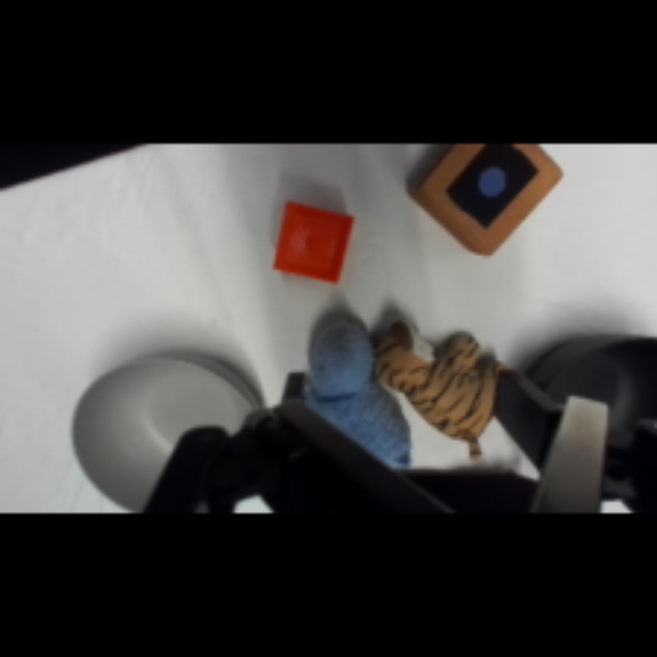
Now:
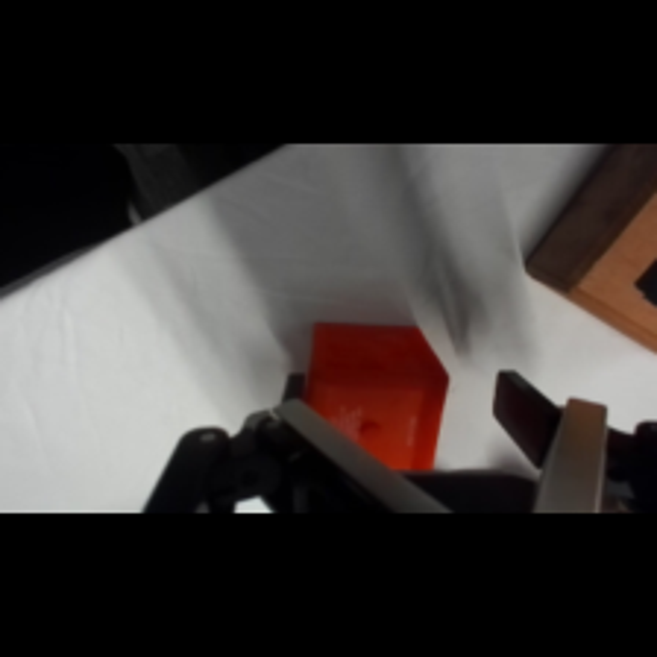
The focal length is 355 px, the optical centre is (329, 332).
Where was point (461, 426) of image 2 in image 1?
[367, 284]
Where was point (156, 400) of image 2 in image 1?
[190, 237]
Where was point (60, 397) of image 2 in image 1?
[129, 225]
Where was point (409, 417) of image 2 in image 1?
[333, 239]
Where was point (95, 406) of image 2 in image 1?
[150, 234]
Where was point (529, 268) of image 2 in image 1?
[408, 190]
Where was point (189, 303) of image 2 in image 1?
[223, 178]
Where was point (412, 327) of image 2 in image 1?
[345, 214]
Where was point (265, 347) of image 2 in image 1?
[261, 213]
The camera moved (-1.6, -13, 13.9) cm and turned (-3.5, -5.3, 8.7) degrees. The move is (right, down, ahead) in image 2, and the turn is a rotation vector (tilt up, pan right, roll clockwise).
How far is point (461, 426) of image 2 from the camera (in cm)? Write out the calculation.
In image 1: (367, 284)
Lens distortion: small
Corrected for the turn = (367, 284) rotated by (3.5, 5.3, -8.7) degrees = (392, 253)
Shift in y = 253 − 426 = -173 px
Pixels from centre = 253 − 332 = -79 px
Depth = (focal length × move down − pixels from centre × move ahead) ÷ shift = (355 × (-13) − (-79) × 13.9) ÷ (-173) = (-4615 − (-1098.1)) ÷ (-173) = -3516.9 ÷ (-173) = 20.3 cm
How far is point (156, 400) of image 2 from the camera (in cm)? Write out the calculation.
In image 1: (190, 237)
Lens distortion: small
Corrected for the turn = (190, 237) rotated by (3.5, 5.3, -8.7) degrees = (211, 236)
Shift in y = 236 − 400 = -164 px
Pixels from centre = 236 − 332 = -96 px
Depth = (focal length × move down − pixels from centre × move ahead) ÷ shift = (355 × (-13) − (-96) × 13.9) ÷ (-164) = (-4615 − (-1334.4)) ÷ (-164) = -3280.6 ÷ (-164) = 20.0 cm
